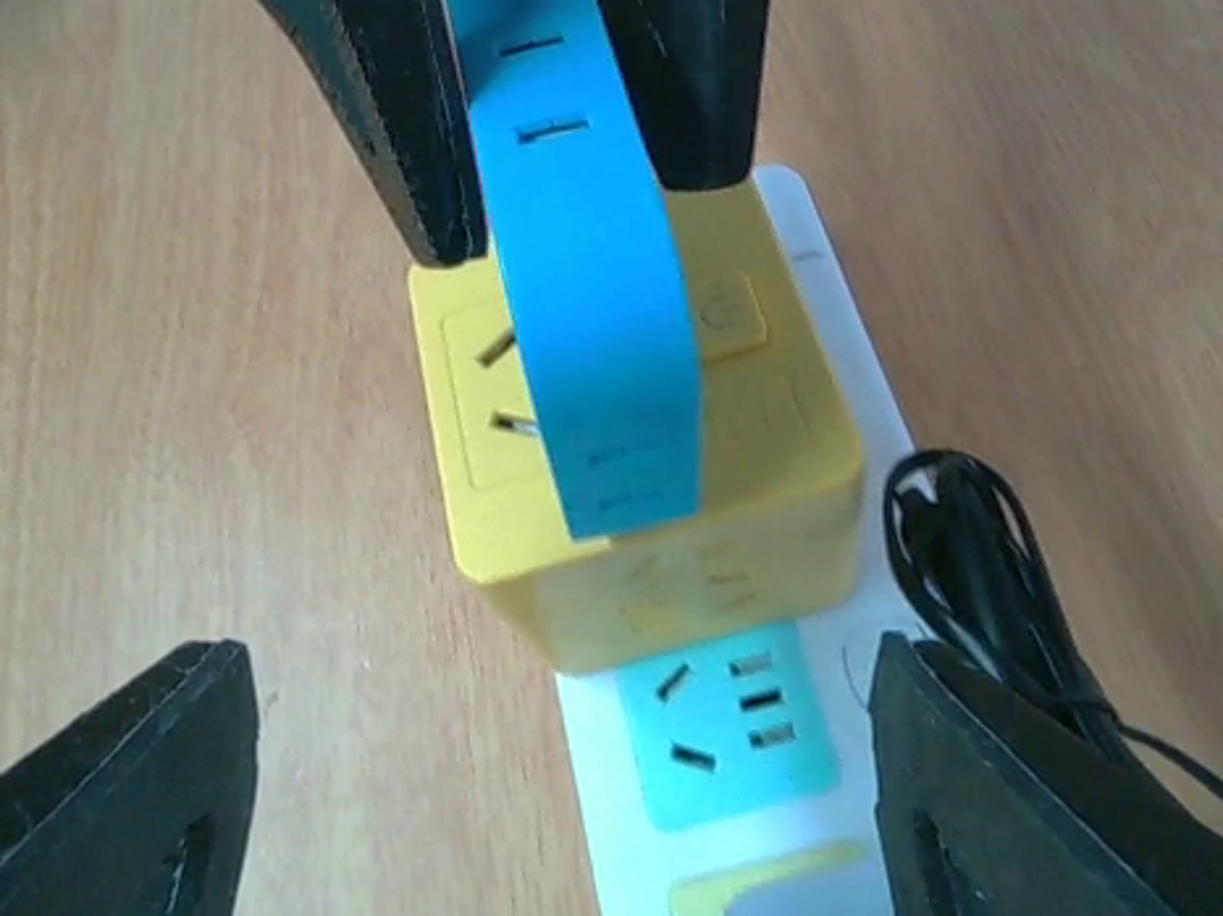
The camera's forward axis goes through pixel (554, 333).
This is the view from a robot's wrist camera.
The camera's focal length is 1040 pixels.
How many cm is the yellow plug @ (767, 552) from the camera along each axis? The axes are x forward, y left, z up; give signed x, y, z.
15.3, -3.2, -3.2
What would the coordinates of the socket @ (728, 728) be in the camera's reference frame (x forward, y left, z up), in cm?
18.1, -3.1, -6.9
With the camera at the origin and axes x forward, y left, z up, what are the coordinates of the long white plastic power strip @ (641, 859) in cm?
17.5, -1.5, -9.0
